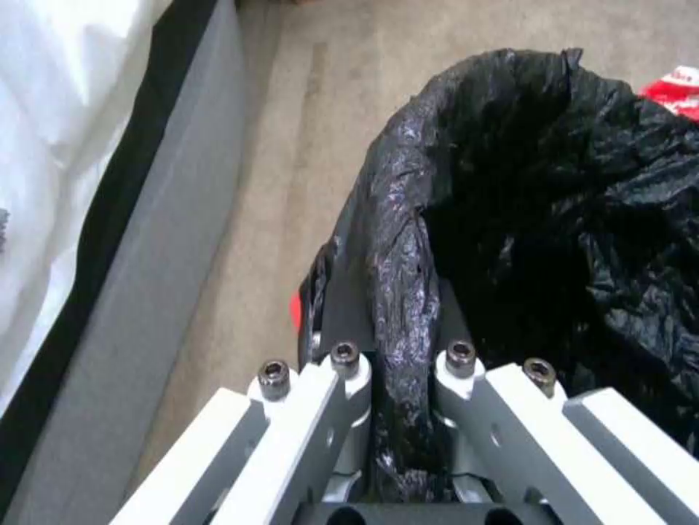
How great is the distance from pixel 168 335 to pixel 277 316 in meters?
0.172

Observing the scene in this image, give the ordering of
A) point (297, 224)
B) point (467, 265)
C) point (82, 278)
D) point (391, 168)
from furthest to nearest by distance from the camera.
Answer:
point (297, 224) > point (82, 278) > point (467, 265) > point (391, 168)

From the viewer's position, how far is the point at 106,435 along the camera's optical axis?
1.486 ft

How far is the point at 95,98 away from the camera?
0.374 meters

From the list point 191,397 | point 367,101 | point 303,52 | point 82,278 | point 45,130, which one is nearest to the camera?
point 45,130

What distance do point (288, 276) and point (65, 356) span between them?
329mm

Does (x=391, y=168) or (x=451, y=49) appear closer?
(x=391, y=168)

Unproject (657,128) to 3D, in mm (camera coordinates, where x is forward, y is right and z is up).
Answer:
(168, 145, 49)

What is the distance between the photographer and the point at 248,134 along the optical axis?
0.861m

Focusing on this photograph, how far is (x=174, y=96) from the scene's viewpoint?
2.020 ft

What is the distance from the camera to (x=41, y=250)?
304mm

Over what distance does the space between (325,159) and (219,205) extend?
0.232 m

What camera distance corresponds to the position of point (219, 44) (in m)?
0.756

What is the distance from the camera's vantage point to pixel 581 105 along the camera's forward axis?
6.48 inches

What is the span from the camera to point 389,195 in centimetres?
12.3

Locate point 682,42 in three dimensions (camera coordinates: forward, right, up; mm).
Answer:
(765, 709, 362)

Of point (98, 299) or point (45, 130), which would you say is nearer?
point (45, 130)

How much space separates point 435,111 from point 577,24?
96.4cm

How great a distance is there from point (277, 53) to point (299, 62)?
86 mm

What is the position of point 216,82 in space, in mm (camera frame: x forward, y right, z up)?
(722, -277, 282)

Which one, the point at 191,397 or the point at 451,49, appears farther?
the point at 451,49

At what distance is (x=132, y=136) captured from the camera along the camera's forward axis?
50.5cm

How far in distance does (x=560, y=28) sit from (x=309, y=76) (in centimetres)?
62.5
